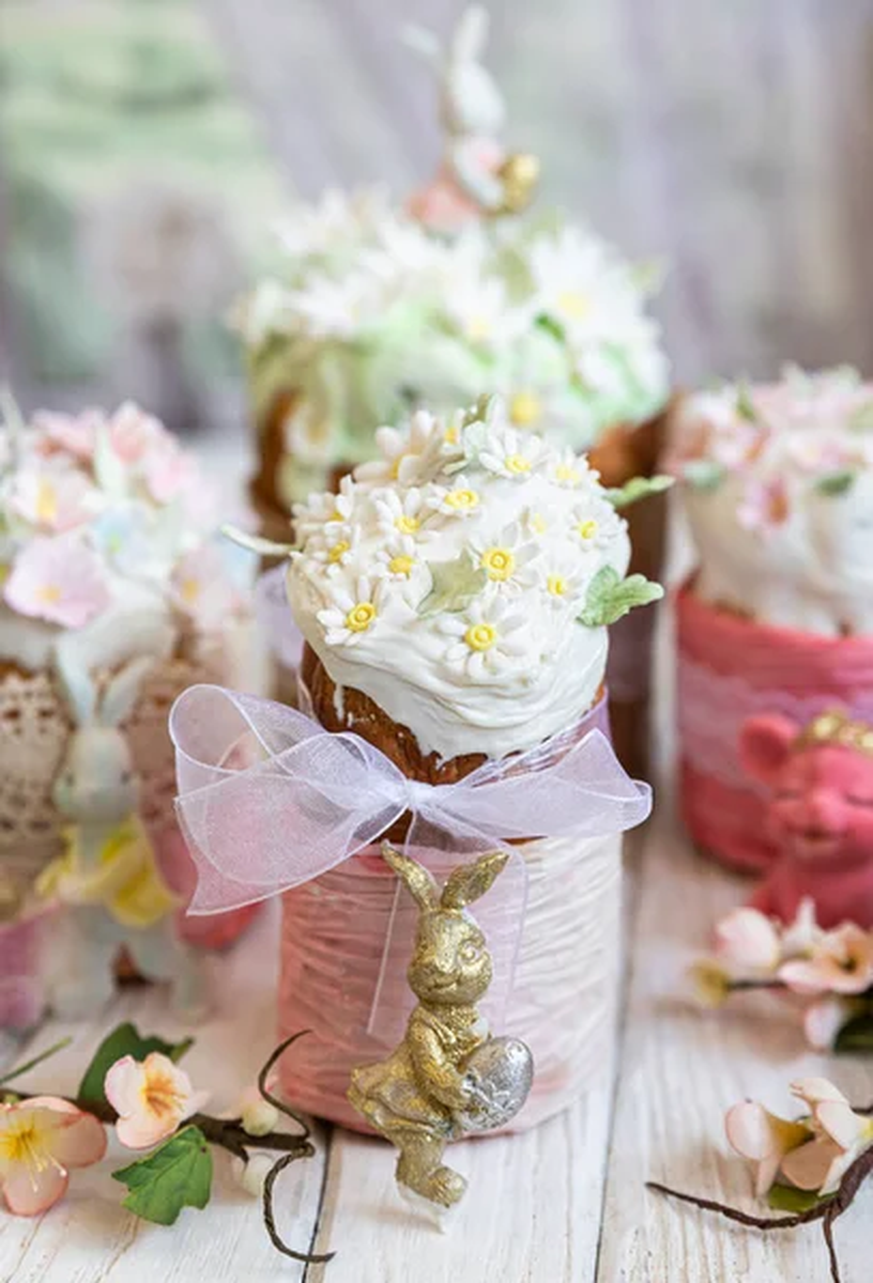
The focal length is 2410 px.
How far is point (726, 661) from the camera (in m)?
0.784
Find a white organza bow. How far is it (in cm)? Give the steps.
Location: (358, 794)
Endpoints: (182, 794), (640, 820)
Size in the image = sqrt((640 - 182)^2 + (820 - 794)^2) = 459 px
Actual size: about 11.7 cm
Depth = focal length * actual size / size in the image = 2410 * 11.7 / 459 = 61.4 cm
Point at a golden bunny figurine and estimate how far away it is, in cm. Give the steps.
Location: (443, 1036)
Endpoints: (435, 1202), (456, 869)
Size in the image = sqrt((456 - 435)^2 + (1202 - 869)^2) = 334 px
Actual size: about 8.4 cm
Depth = focal length * actual size / size in the image = 2410 * 8.4 / 334 = 60.6 cm
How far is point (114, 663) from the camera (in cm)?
71.1
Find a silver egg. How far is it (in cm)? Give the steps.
Location: (495, 1083)
Endpoints: (478, 1130), (514, 1038)
Size in the image = sqrt((514 - 478)^2 + (1130 - 1038)^2) = 99 px
Actual size: about 2.5 cm
Depth = focal length * actual size / size in the image = 2410 * 2.5 / 99 = 60.9 cm
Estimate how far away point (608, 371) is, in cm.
81.5
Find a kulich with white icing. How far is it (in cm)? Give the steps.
Location: (463, 582)
Endpoints: (424, 411), (488, 753)
Size in the image = sqrt((488 - 424)^2 + (753 - 411)^2) = 348 px
Actual size: about 8.8 cm
Depth = focal length * actual size / size in the image = 2410 * 8.8 / 348 = 60.9 cm
